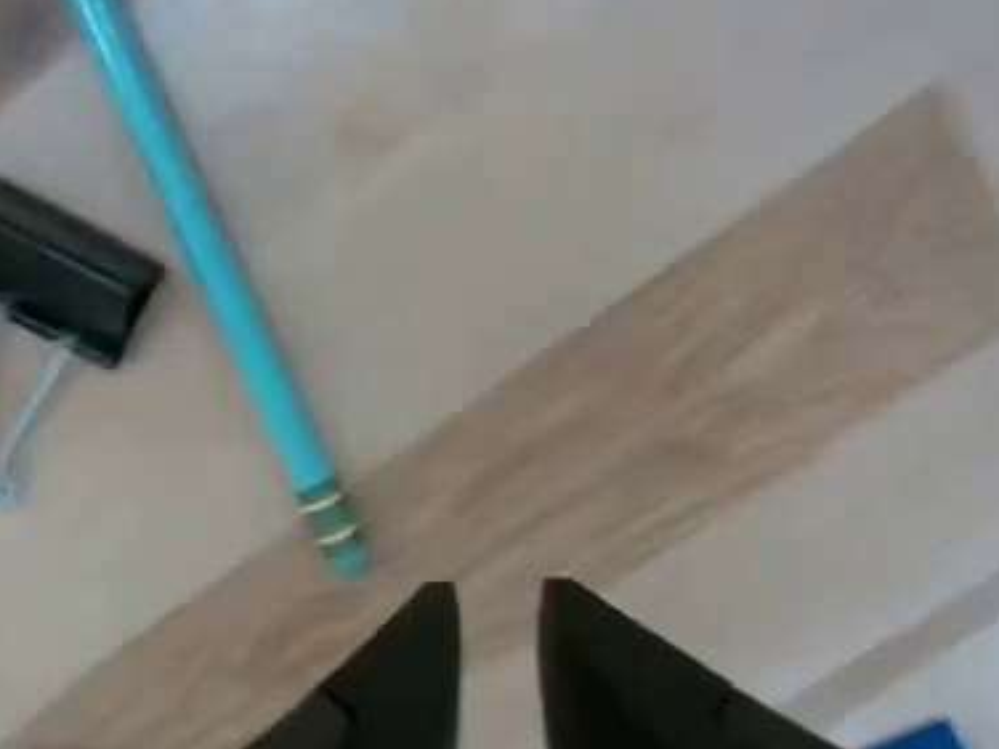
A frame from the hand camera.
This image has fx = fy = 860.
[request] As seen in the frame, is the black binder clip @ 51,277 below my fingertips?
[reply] no
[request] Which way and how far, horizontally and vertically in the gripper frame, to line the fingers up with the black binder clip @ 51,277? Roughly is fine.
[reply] 0.07 m to the left, then 0.04 m up
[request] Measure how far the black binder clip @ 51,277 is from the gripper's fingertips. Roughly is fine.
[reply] 0.09 m
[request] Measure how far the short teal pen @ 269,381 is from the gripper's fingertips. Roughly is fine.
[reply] 0.07 m
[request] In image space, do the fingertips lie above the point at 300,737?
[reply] yes
